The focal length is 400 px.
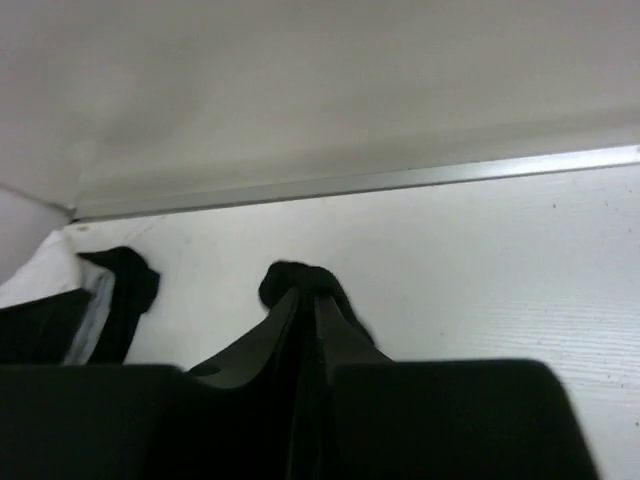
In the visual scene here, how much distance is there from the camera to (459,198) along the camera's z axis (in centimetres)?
42.7

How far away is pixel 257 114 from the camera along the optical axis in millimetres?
391

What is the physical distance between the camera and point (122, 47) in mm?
319

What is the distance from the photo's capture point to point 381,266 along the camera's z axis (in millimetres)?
438

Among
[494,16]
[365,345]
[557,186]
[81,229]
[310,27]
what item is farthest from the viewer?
[81,229]

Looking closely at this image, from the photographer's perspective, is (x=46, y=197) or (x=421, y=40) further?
(x=46, y=197)

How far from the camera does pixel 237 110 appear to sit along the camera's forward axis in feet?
1.27

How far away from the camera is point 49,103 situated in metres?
0.41

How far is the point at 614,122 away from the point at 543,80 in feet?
0.32

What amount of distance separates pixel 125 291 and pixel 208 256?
127 mm

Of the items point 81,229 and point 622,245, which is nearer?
point 622,245

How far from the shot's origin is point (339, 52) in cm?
30.2

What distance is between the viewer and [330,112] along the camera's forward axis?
1.236ft

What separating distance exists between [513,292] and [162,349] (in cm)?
43.3

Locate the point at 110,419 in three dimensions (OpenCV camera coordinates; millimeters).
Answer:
(-17, 14, 31)

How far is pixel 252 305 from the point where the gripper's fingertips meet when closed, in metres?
0.35

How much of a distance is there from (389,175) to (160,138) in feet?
0.90

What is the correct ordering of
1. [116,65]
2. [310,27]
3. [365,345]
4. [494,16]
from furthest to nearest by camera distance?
[116,65], [310,27], [494,16], [365,345]

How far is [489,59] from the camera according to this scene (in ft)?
0.96

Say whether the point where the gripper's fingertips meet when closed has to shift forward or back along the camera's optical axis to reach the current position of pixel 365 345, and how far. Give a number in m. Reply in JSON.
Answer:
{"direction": "back", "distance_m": 0.059}

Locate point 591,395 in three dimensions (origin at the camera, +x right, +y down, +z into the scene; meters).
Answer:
(0.228, 0.129, 0.329)

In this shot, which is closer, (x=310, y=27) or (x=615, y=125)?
(x=310, y=27)

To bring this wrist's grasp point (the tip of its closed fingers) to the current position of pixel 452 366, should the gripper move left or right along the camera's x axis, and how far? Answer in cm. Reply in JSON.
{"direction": "right", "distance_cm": 1.6}

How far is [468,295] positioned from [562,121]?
18.2 centimetres

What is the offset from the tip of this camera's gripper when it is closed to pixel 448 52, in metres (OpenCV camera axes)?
(0.100, -0.162, 0.142)

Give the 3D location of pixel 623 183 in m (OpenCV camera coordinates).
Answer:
(0.287, -0.057, 0.370)

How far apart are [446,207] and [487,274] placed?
8.5 cm
